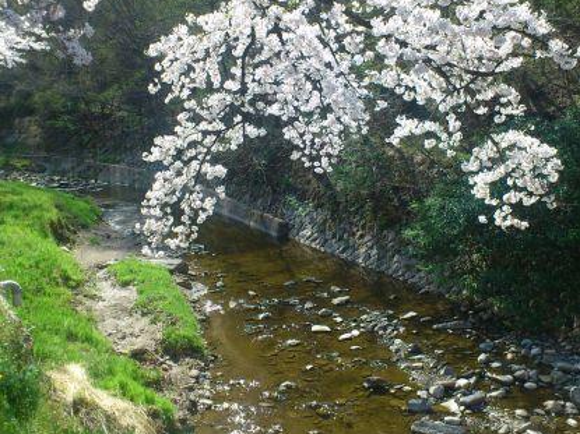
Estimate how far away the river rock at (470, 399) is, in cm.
722.3
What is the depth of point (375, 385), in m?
7.770
